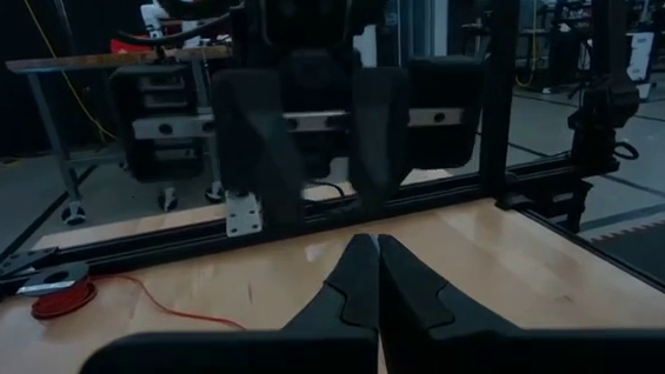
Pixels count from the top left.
[request] What's the distance to the spot at 27,71 from the camera position in mm? Roughly is fine.
[reply] The range from the camera to the spot at 27,71 is 2124 mm.
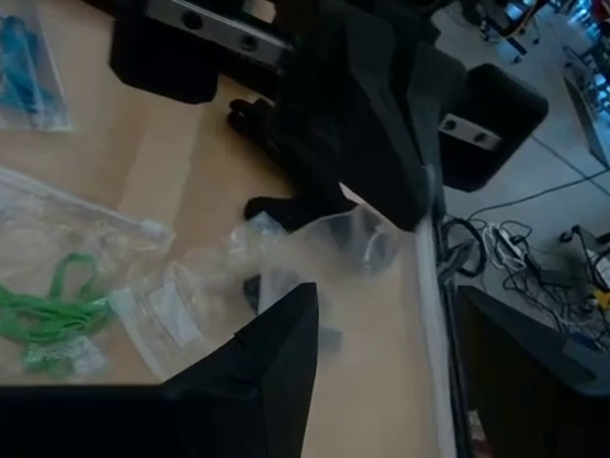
[request] What's the distance to the spot at 366,190 from the camera position in mm? Roughly is fine.
[reply] The range from the camera to the spot at 366,190 is 142 mm.
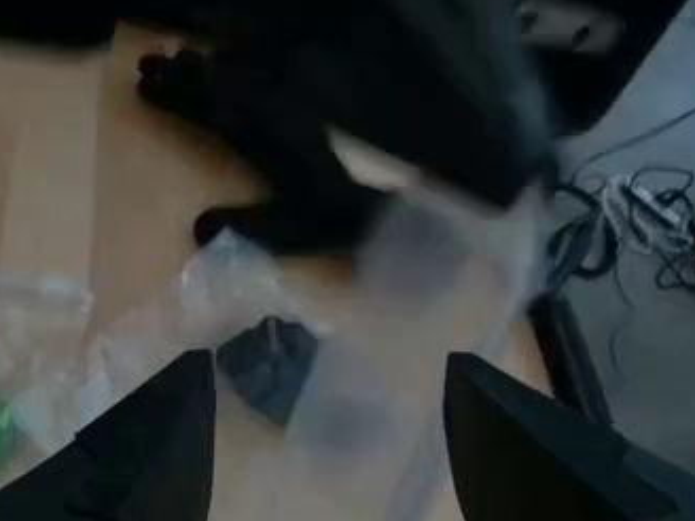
[request] What's the distance to the spot at 359,475 from the camera position in mm? Roughly is fine.
[reply] The range from the camera to the spot at 359,475 is 354 mm.
